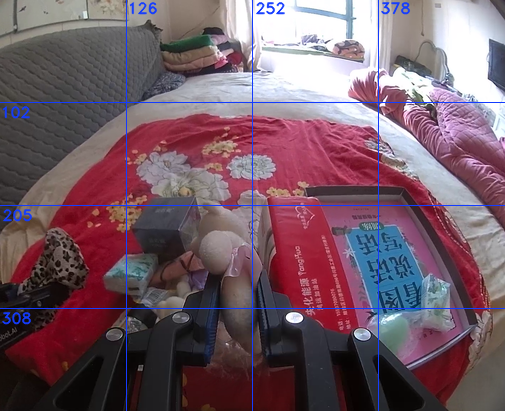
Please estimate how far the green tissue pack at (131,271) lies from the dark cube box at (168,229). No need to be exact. about 7 centimeters
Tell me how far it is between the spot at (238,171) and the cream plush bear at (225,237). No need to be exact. about 36 centimeters
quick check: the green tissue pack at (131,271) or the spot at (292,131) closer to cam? the green tissue pack at (131,271)
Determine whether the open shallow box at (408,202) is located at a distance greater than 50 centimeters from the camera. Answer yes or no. no
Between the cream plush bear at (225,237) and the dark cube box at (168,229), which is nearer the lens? the cream plush bear
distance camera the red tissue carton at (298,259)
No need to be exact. about 20 centimeters
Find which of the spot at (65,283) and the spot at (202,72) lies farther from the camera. the spot at (202,72)
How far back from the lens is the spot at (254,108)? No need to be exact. about 81 centimeters
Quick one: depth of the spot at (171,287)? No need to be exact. about 24 centimeters
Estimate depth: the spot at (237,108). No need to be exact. about 82 centimeters
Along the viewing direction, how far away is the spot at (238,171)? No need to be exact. about 46 centimeters
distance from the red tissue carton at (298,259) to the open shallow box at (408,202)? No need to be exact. about 32 centimeters
